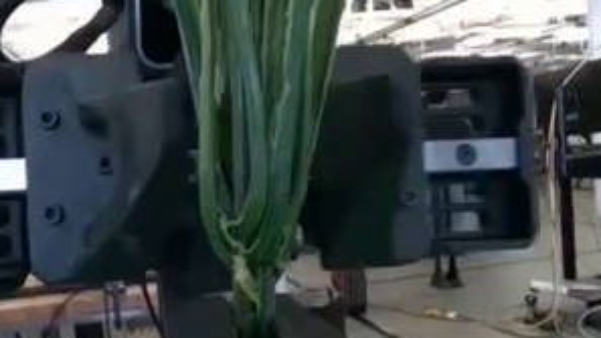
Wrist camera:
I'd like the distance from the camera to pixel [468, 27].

525.0 cm.

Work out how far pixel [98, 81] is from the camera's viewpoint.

17.2 cm.

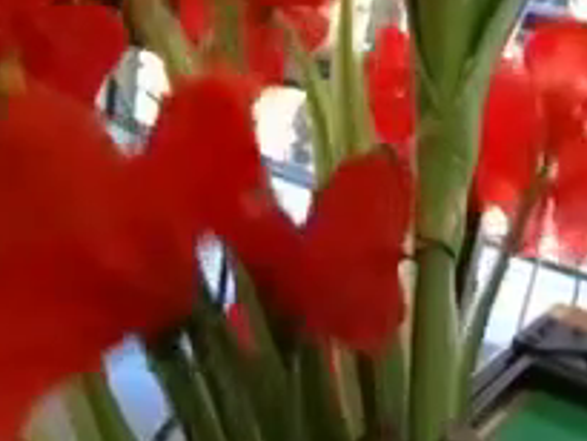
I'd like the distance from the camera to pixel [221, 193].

11.0 cm.

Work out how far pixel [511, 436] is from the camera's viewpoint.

51.5 cm.

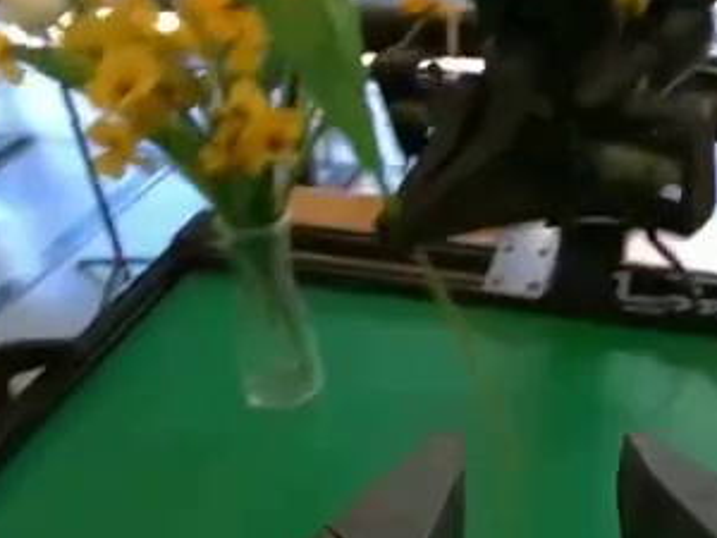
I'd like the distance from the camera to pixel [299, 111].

39.5 cm.

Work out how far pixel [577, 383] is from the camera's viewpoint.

55.5 cm.

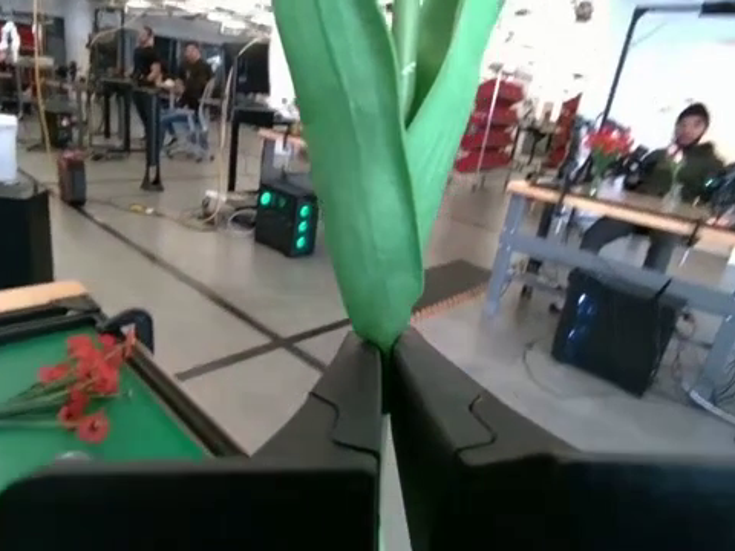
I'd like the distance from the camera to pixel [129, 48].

464.1 cm.

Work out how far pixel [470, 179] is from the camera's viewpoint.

489.0 cm.

